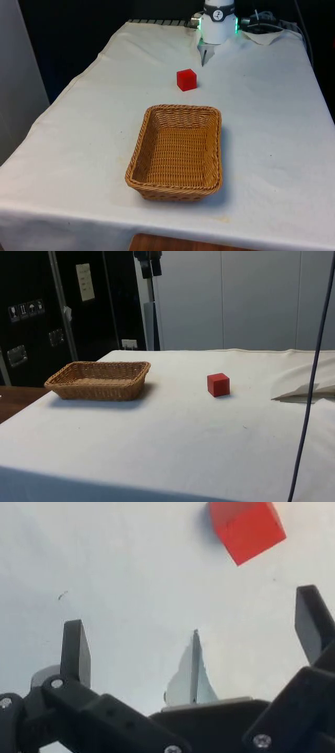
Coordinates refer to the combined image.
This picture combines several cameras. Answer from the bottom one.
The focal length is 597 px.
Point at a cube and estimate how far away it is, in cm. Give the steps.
Location: (247, 519)
Edge pixels: (217, 536), (272, 504)
Span in the image = √((272 − 217)² + (536 − 504)²) = 64 px
Actual span ≈ 5.4 cm
Depth = focal length × actual span ÷ span in the image = 597 × 5.4 ÷ 64 = 50.4 cm
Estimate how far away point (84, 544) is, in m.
0.605
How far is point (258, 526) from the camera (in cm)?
53.4
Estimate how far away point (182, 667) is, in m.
0.724
